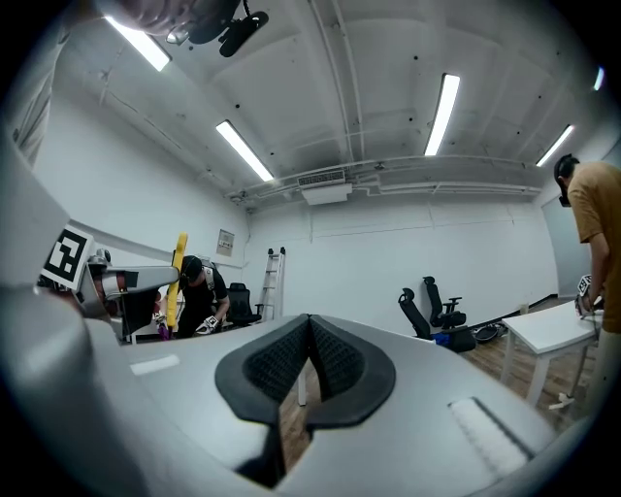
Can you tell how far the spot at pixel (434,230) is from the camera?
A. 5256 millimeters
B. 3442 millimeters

B. 3442 millimeters

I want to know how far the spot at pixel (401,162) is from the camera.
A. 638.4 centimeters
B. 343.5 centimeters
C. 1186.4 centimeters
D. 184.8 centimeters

B. 343.5 centimeters

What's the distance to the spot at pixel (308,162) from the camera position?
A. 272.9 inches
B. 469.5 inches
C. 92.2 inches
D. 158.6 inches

D. 158.6 inches

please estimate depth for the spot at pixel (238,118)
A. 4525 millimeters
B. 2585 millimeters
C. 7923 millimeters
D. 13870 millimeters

B. 2585 millimeters

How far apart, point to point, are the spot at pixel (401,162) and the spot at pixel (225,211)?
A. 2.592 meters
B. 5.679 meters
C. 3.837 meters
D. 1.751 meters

B. 5.679 meters

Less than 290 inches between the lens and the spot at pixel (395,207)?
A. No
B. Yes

B. Yes

